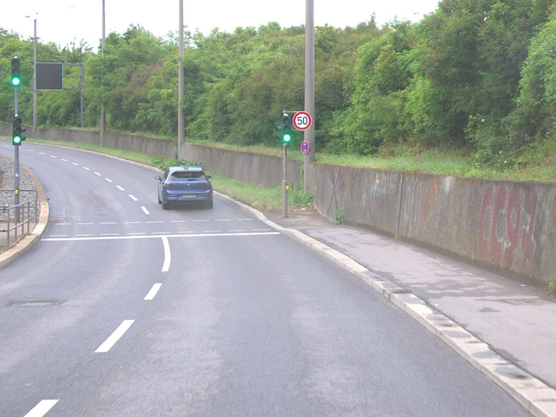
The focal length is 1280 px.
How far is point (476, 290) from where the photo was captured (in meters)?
16.9

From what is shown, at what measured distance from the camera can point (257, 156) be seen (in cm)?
5416

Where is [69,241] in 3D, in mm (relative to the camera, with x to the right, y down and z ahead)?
(-5204, 810, 32091)

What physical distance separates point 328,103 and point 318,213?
30.4 ft

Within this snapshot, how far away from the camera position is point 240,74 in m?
62.5

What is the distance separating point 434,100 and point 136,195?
62.5 feet

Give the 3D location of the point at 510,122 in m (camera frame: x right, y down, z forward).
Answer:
(4.96, -1.82, 27.20)

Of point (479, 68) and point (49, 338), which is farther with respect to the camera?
point (479, 68)

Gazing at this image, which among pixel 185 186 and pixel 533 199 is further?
pixel 185 186

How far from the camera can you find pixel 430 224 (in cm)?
2668

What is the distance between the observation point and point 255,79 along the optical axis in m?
53.3

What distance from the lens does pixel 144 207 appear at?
43.5 metres

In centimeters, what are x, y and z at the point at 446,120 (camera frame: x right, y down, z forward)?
(414, -215, 3140)

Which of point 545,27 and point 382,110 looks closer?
point 545,27

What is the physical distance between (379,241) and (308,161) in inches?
703

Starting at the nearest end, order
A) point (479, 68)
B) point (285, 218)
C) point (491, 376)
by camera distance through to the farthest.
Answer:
point (491, 376) < point (479, 68) < point (285, 218)

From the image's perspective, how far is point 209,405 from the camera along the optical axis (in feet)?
29.1

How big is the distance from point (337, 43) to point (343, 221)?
1555 cm

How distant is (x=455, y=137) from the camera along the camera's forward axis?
3382 cm

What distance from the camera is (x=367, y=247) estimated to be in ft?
85.9

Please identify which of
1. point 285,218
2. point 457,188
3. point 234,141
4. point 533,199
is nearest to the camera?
point 533,199

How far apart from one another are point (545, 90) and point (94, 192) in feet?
103

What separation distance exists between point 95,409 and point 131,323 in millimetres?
5628
